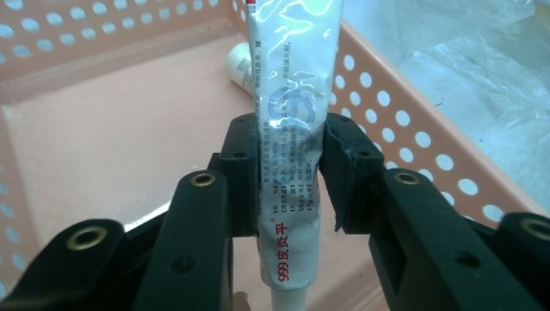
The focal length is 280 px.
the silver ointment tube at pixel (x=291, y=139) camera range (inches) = 3.5
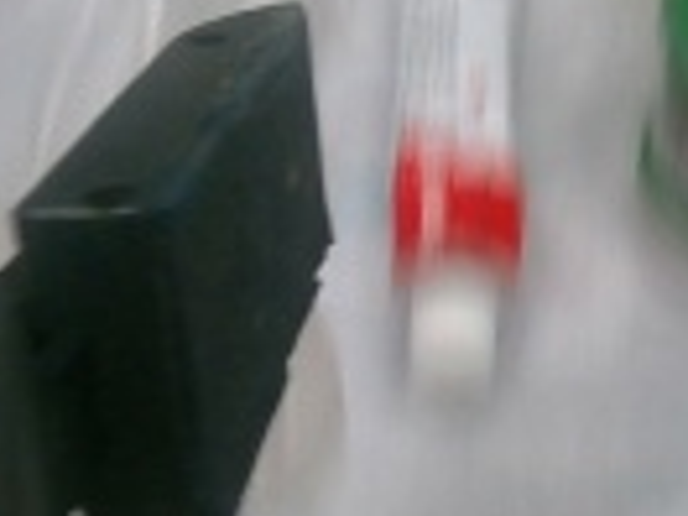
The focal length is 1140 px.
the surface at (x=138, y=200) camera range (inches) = 3.1
